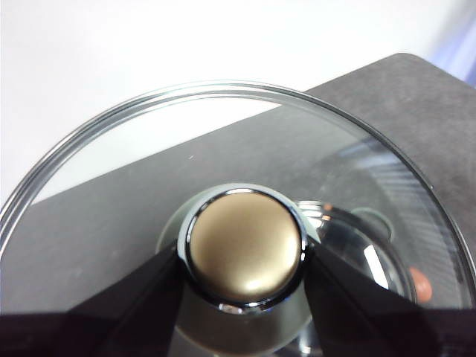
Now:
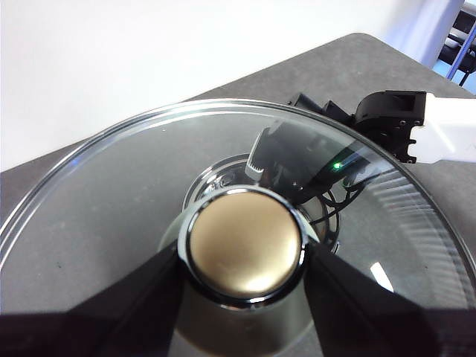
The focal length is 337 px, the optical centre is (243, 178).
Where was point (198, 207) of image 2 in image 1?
moved
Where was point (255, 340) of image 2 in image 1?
moved
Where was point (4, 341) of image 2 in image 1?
on the gripper
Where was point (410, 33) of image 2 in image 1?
[458, 52]
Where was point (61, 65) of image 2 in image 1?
[82, 95]
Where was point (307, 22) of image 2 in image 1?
[351, 43]
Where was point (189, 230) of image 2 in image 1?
moved
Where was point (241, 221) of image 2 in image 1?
moved
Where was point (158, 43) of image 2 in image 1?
[189, 69]
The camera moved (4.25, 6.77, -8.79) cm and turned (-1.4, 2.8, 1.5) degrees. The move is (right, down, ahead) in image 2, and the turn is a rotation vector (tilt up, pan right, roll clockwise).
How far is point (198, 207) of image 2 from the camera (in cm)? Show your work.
In image 1: it moved, so can't triangulate
Depth ~ 11.5 cm
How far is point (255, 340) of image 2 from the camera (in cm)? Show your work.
In image 1: it moved, so can't triangulate
Depth ~ 11.5 cm
